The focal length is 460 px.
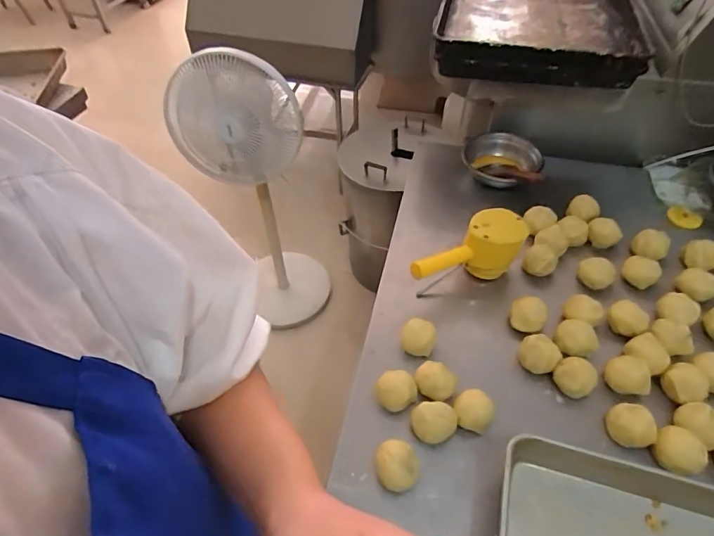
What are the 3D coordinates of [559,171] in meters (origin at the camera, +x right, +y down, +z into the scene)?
(0.463, -0.219, 1.043)

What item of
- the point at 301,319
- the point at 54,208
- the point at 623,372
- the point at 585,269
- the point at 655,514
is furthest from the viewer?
the point at 301,319

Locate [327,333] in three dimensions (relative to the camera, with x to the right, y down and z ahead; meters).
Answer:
(-0.122, 0.274, 1.905)

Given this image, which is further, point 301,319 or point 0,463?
point 301,319

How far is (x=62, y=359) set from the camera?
0.661ft

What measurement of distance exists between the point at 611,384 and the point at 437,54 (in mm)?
681

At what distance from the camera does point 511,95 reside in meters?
0.973

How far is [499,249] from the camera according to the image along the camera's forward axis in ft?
2.374

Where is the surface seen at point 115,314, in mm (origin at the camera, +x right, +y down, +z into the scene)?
(-138, 27, 262)

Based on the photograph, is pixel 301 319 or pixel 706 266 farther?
pixel 301 319

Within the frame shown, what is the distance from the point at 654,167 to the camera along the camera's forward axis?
3.286 ft

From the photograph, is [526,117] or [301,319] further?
[301,319]

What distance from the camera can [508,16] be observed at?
3.485 ft

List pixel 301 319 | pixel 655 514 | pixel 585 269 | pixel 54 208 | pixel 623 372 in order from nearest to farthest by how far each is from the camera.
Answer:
pixel 54 208
pixel 655 514
pixel 623 372
pixel 585 269
pixel 301 319

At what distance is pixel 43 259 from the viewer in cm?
21.4

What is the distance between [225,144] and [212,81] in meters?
0.153

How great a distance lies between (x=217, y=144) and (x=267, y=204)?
9.13 inches

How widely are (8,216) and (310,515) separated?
7.98 inches

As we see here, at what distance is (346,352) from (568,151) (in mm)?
1143

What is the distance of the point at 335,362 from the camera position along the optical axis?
6.208 ft

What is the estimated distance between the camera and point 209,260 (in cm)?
32.0

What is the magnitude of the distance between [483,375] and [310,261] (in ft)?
4.000

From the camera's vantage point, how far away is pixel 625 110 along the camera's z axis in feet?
3.177
